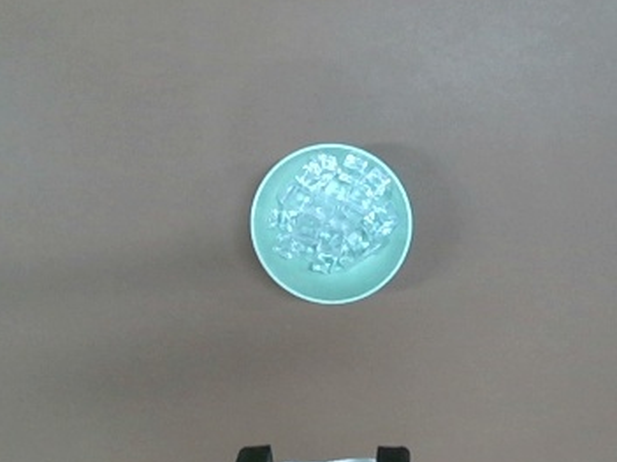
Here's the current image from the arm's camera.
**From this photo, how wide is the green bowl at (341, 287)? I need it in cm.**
I'd say 13.5 cm.

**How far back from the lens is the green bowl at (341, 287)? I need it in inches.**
23.3 in, roughly.

